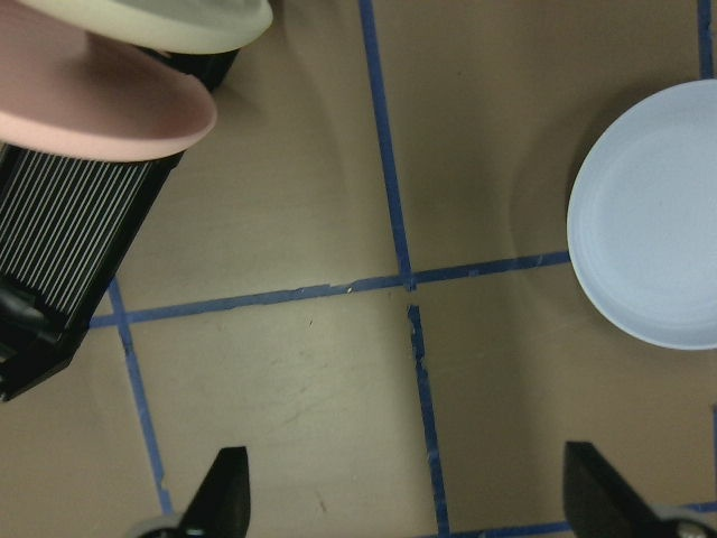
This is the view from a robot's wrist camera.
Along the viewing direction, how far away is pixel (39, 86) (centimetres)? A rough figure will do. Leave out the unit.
25
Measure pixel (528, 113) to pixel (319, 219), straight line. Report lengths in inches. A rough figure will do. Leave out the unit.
7
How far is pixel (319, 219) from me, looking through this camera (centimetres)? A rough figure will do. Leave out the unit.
41
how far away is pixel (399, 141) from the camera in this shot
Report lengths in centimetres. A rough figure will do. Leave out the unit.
40
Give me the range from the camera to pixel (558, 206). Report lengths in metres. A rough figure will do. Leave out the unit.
0.41
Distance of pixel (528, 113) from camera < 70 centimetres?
yes
